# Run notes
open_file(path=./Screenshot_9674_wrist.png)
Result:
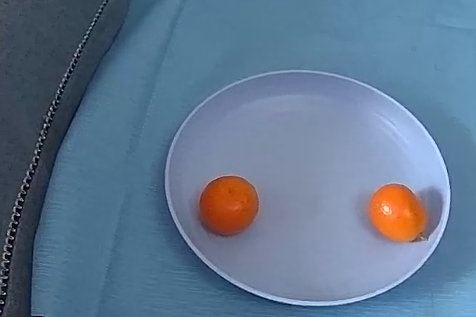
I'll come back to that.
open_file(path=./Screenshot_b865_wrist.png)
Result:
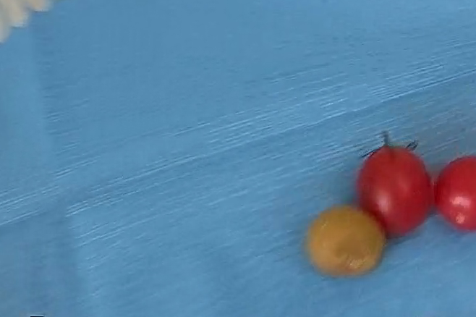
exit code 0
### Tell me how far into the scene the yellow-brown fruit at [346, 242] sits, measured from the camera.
191 millimeters, roughly.

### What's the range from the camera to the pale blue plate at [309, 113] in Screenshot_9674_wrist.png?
Somewhere near 417 millimeters.

